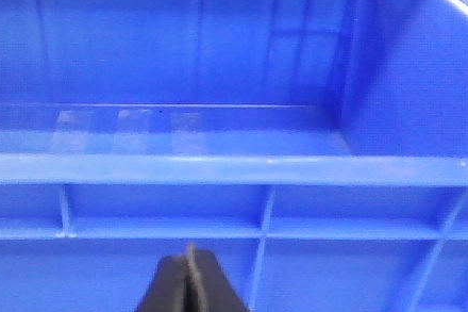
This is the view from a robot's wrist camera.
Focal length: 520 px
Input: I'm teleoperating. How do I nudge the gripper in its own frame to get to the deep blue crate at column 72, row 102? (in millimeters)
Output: left: 98 mm, down: 56 mm, forward: 364 mm
